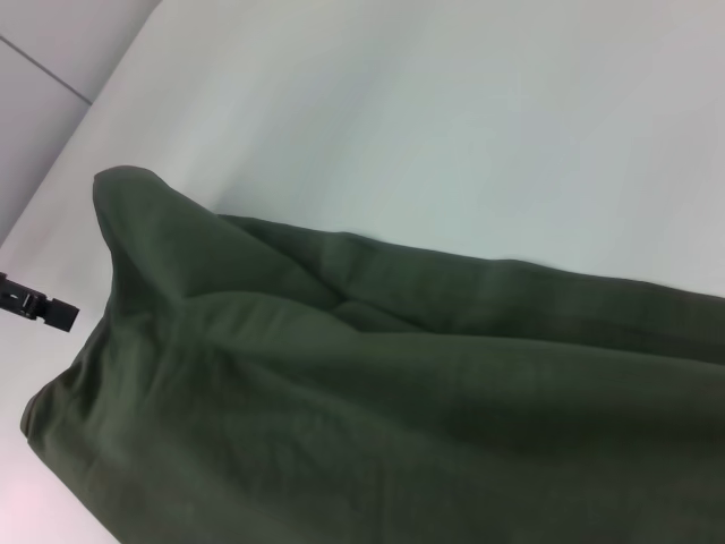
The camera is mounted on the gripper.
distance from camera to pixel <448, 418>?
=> Close to 13.0 inches.
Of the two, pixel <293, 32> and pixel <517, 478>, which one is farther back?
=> Pixel <293, 32> is further away.
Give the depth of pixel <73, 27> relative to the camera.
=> 30.7 inches or so.
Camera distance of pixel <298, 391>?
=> About 15.4 inches.
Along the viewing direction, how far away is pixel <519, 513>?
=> It's 11.6 inches away.
